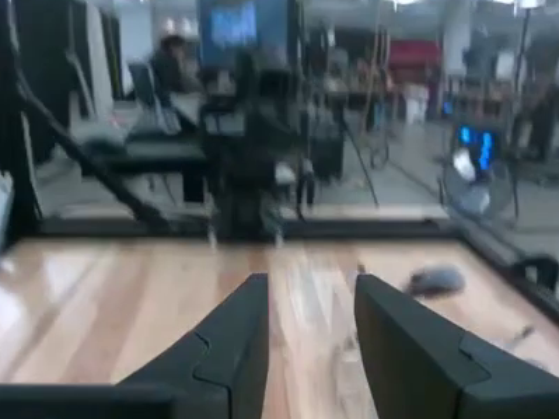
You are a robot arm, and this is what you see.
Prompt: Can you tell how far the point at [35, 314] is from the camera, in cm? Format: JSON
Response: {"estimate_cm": 51.2}

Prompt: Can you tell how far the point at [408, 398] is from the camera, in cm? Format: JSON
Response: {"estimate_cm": 7.5}

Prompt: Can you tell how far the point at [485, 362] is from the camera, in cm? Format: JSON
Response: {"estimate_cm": 6.5}

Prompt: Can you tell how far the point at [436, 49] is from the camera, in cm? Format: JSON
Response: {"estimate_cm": 447.9}

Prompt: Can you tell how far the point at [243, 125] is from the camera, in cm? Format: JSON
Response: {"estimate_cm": 53.8}

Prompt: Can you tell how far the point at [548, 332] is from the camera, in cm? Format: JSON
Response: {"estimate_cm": 51.5}

